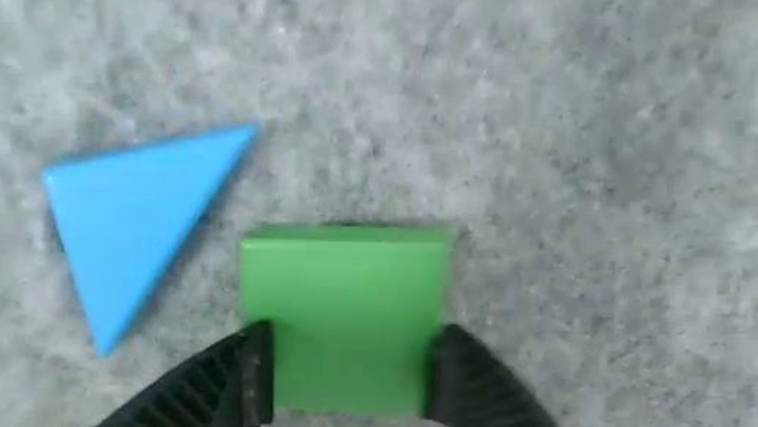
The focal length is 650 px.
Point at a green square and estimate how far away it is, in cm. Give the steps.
Location: (344, 299)
Endpoints: (241, 315), (442, 321)
Size in the image = √((442 − 241)² + (321 − 315)²) = 201 px
Actual size ≈ 3.5 cm
Distance = focal length × actual size ÷ size in the image = 650 × 3.5 ÷ 201 = 11.3 cm
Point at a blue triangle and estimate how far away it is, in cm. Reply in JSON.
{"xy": [138, 218], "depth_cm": 10.5}
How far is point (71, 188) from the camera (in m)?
0.102
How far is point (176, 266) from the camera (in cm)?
11.7
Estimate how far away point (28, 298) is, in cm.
11.4
